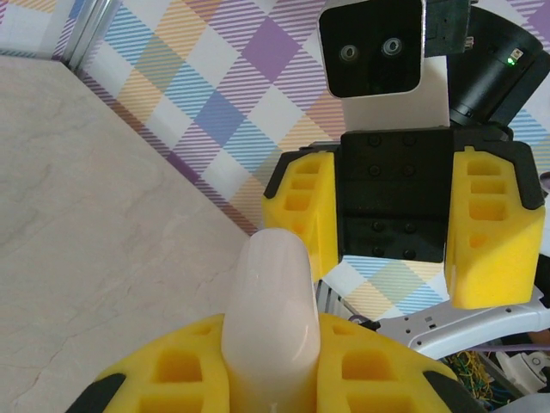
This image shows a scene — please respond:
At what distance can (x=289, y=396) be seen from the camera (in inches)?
2.49

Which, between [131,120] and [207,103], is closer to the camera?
[207,103]

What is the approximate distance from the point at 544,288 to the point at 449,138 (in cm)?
35.5

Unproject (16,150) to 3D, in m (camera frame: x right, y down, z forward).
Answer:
(-0.350, -0.079, 0.461)

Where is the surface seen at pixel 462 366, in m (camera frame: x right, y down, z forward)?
(0.499, 0.410, 0.865)

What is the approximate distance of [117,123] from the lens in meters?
0.677

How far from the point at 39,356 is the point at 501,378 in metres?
1.201

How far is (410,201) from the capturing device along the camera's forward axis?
168 millimetres

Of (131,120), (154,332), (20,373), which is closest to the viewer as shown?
(20,373)

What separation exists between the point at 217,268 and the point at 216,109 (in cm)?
35.2

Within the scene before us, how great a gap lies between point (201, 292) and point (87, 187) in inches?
9.15

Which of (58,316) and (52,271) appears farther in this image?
(52,271)

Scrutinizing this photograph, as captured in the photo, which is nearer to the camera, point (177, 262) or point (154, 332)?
point (154, 332)

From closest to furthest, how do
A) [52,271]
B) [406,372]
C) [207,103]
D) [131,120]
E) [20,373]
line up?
[406,372]
[20,373]
[52,271]
[207,103]
[131,120]

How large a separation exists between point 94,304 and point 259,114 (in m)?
0.482

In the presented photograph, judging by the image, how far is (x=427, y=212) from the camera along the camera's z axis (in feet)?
0.546

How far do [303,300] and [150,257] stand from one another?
0.457 m

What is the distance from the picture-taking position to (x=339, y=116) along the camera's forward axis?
0.670 meters

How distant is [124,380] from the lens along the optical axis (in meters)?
0.059

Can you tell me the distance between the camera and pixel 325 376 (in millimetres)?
59

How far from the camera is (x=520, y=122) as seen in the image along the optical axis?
586 millimetres

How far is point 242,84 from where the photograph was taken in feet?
2.289

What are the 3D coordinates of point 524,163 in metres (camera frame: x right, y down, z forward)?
(0.092, -0.016, 0.121)
